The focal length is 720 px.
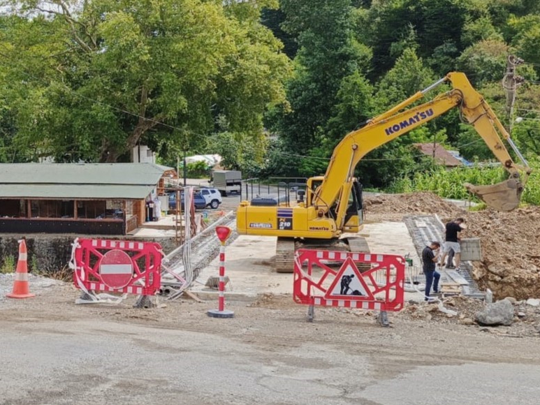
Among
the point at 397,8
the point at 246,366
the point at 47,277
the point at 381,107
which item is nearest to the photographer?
the point at 246,366

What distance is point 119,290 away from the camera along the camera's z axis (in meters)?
13.8

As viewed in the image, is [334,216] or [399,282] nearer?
[399,282]

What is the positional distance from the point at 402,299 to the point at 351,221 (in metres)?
7.41

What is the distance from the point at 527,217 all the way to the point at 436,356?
60.5 feet

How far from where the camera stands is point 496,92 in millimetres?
59241

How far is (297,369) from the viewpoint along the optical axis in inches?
375

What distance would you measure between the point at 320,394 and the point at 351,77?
50648 millimetres

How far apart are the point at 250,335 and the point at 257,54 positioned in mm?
31348

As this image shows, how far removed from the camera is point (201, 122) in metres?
41.6

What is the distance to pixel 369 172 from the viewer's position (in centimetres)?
5564

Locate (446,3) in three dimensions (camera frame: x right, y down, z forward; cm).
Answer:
(1861, -2108, 7542)

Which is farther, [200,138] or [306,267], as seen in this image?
[200,138]

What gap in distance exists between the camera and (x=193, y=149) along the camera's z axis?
179 ft

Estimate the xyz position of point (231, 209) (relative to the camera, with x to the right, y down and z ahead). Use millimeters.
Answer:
(-2128, 403, 40216)

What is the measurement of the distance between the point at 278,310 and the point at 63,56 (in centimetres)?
3161

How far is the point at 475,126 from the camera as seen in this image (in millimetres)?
20115

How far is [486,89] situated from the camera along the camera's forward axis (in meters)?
61.3

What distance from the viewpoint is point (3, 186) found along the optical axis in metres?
32.1

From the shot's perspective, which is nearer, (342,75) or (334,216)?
(334,216)

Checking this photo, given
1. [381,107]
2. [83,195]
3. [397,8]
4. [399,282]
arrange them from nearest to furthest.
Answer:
[399,282] < [83,195] < [381,107] < [397,8]

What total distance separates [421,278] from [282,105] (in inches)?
1786

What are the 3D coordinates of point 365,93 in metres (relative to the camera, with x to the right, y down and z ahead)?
(7.50, -8.56, 56.23)
